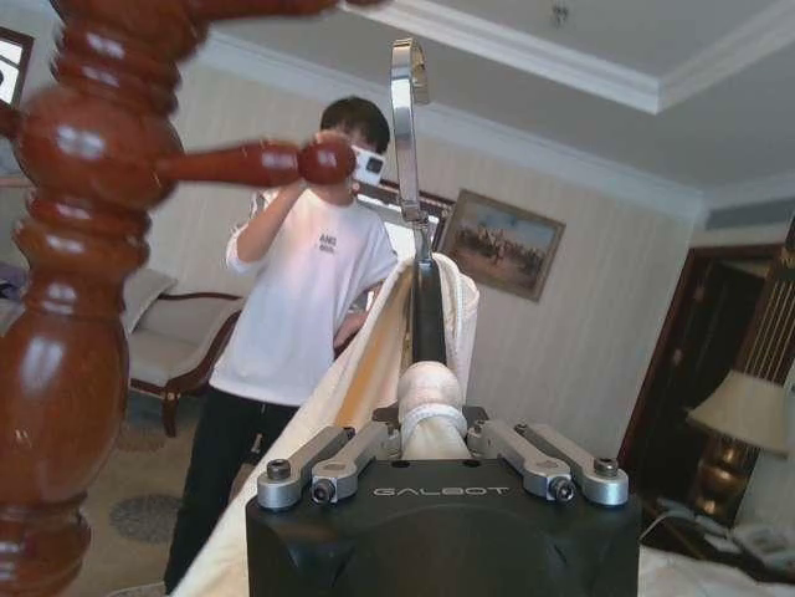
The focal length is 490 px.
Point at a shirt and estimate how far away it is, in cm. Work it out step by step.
Position in the image: (329, 251)
Opposite edges: (223, 389), (341, 206)
Apparent size = sqrt((341 - 223)**2 + (389 - 206)**2) = 218 px
Real size ~ 61.8 cm
Distance from the camera = focal length * real size / apparent size = 490 * 61.8 / 218 = 138.9 cm
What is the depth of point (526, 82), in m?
2.65
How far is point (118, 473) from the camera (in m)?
2.33
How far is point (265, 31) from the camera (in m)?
3.01
